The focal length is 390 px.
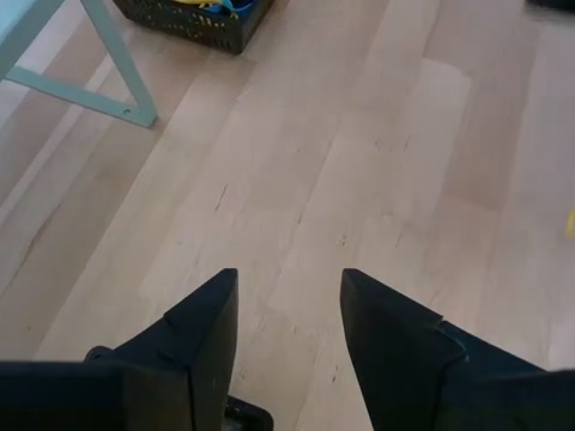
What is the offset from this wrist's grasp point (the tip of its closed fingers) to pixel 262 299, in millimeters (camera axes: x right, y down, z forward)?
(-19, 42, 173)

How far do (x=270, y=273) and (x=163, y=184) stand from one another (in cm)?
11.5

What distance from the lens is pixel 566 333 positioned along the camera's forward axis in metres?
0.283

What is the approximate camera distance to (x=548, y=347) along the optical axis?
0.279 meters

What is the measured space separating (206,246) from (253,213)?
45 mm

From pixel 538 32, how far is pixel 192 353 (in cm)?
45.6

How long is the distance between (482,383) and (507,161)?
328 mm

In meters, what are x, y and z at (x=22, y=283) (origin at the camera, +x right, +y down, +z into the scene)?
(-0.204, 0.052, 0.278)

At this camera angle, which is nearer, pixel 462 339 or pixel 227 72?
pixel 462 339

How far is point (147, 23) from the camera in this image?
366mm

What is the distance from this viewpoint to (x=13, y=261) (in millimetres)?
284

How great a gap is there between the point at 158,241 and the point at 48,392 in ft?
0.899

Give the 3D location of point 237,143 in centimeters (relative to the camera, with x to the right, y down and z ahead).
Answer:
(-4.3, -6.2, 33.1)

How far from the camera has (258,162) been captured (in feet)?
1.066

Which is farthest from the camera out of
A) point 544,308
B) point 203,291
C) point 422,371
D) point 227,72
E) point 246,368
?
point 227,72

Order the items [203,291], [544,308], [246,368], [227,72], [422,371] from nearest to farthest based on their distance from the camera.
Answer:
[422,371], [203,291], [246,368], [544,308], [227,72]

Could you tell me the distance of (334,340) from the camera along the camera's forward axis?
0.899ft

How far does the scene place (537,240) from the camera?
1.012 ft

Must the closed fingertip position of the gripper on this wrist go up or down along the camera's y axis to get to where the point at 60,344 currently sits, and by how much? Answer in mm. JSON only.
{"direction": "down", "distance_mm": 73}

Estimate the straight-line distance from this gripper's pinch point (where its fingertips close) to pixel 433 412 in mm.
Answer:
53

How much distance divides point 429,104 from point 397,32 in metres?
0.086

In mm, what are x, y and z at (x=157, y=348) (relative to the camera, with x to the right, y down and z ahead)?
(-21, 21, 60)

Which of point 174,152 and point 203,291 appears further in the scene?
point 174,152

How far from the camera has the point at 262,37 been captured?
377 millimetres

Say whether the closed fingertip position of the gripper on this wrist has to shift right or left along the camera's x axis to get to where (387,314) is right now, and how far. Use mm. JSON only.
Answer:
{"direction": "right", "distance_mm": 19}

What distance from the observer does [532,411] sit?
4.4cm

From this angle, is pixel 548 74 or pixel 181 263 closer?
pixel 181 263
